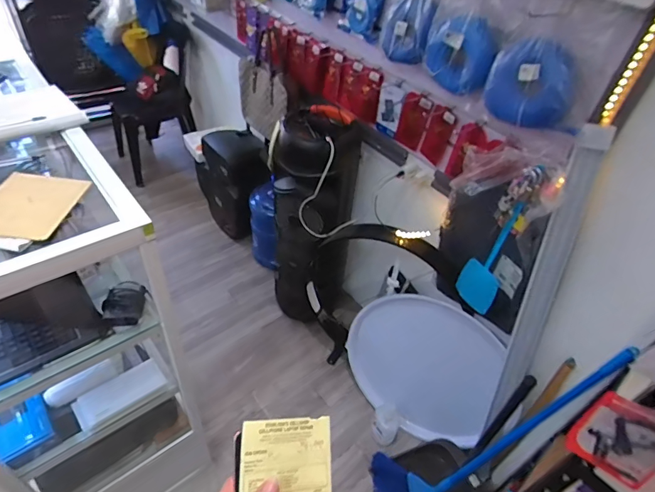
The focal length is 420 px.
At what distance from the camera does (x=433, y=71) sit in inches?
38.64

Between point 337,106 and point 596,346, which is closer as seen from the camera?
point 596,346

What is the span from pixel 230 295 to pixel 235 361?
403mm

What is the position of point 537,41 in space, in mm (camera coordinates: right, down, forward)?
(394, -385, 786)

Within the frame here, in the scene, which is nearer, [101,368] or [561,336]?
[101,368]

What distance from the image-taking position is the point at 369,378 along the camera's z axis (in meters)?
1.548

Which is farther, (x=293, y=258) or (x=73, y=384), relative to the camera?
(x=293, y=258)

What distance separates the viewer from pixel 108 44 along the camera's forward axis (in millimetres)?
2066

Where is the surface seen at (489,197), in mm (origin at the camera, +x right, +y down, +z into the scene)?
(396, -119, 1022)

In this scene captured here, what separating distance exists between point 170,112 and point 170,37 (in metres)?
0.374

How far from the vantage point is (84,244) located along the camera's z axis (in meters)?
0.649

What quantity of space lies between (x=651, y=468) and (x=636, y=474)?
28mm

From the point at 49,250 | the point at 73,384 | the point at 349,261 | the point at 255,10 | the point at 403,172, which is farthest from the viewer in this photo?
the point at 349,261

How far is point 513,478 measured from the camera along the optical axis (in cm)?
126.1

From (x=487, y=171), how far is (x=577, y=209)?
8.67 inches

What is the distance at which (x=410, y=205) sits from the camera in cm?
129.5

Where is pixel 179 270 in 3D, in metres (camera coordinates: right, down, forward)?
(-0.680, 0.111, 1.926)

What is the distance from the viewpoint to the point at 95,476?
1.038m

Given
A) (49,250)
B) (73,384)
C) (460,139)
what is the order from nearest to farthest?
(49,250), (73,384), (460,139)

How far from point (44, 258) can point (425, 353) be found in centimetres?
113.3

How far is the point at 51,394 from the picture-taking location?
0.904m

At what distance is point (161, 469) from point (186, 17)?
194.0 cm

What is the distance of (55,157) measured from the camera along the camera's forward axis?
126.1 cm
